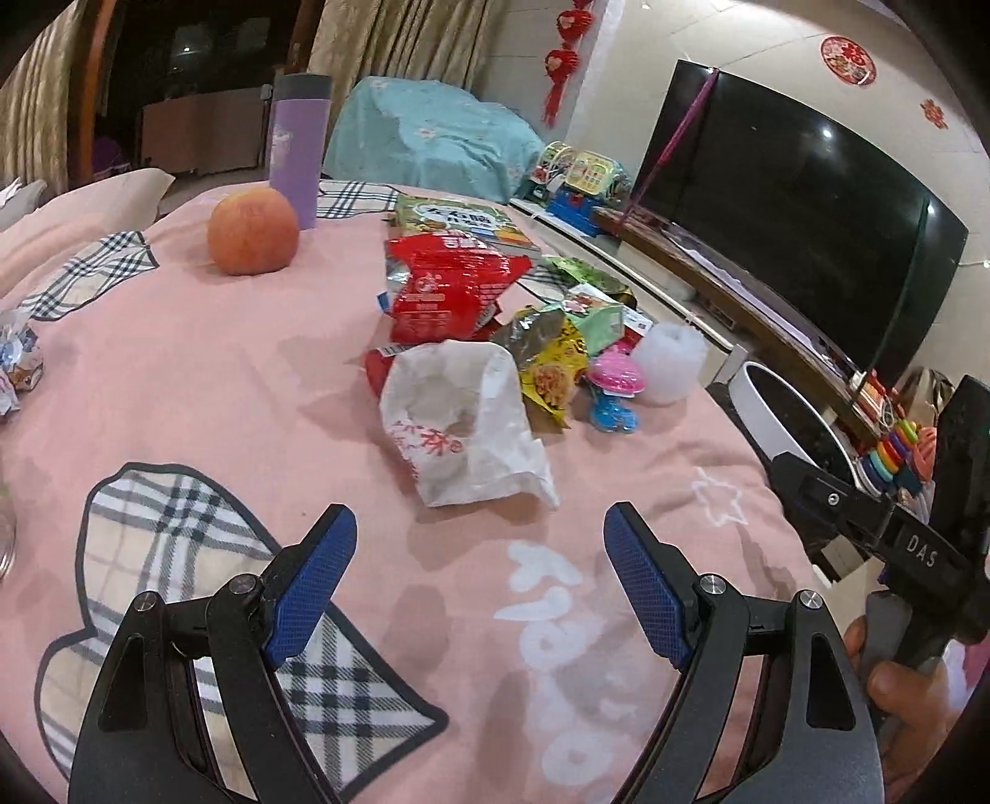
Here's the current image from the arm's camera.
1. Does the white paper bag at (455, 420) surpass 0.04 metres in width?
yes
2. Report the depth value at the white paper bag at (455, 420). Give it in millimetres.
172 millimetres
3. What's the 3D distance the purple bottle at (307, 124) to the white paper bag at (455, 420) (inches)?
14.9 inches
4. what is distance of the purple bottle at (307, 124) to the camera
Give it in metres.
0.299 metres
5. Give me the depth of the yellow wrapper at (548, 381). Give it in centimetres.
23.0 centimetres
